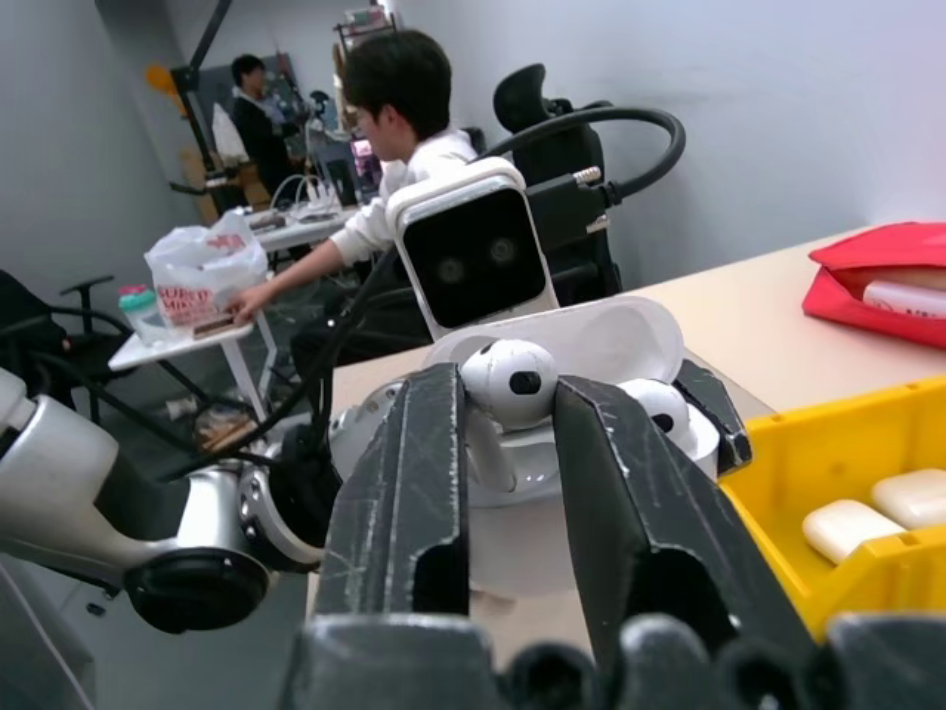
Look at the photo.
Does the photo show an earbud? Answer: Yes
